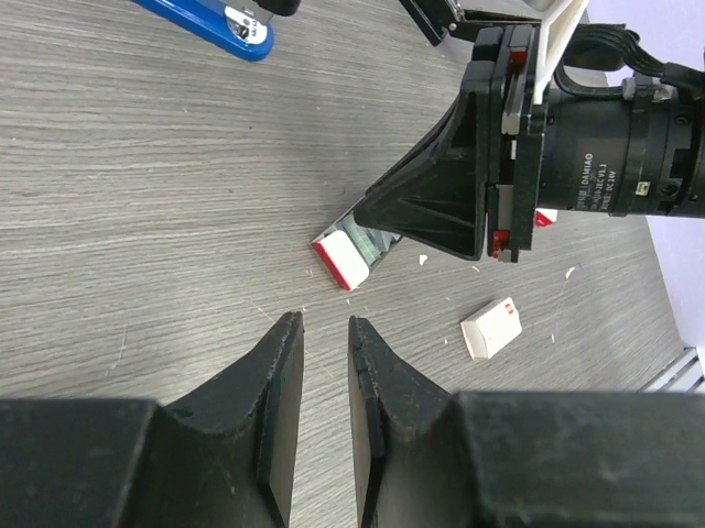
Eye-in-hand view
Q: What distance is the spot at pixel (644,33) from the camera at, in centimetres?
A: 70.1 centimetres
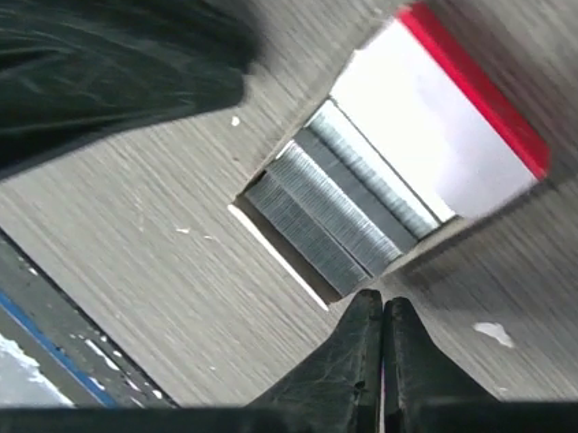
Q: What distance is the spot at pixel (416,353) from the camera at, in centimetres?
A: 9.7 centimetres
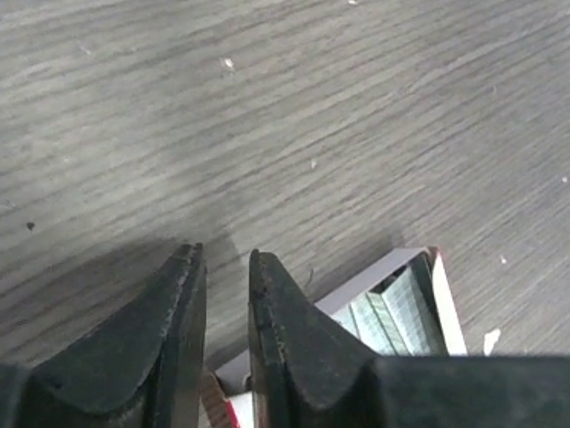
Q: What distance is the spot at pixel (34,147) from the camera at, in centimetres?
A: 12.8 centimetres
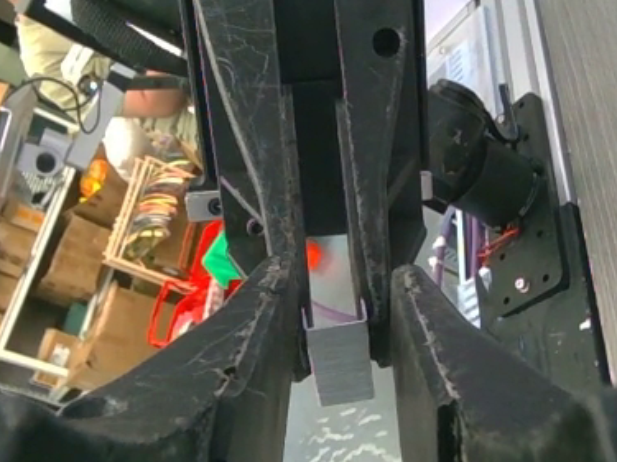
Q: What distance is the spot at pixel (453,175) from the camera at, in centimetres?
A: 50.2 centimetres
